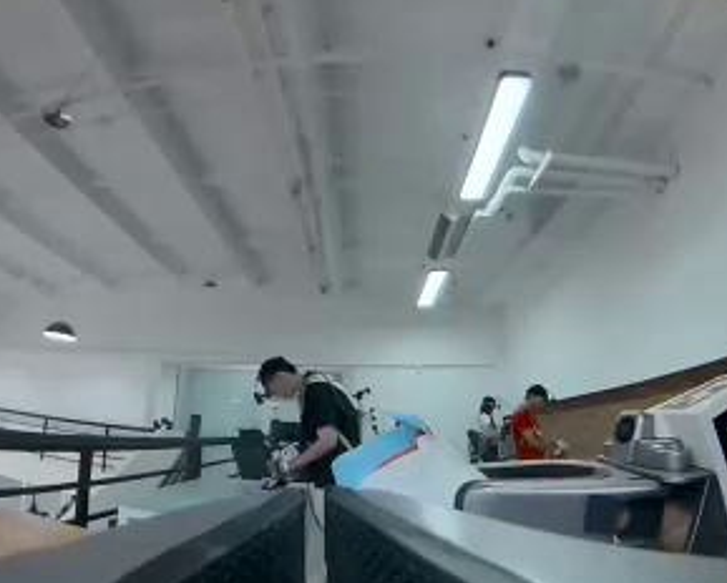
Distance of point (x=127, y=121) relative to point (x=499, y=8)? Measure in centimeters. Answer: 323.5 cm
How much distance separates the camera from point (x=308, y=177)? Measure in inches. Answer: 136.1 in
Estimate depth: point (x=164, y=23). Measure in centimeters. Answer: 211.8 cm
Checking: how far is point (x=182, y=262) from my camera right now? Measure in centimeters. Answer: 602.4 cm
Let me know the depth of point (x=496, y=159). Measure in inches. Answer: 100.8 in
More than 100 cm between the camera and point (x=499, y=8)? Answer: Yes
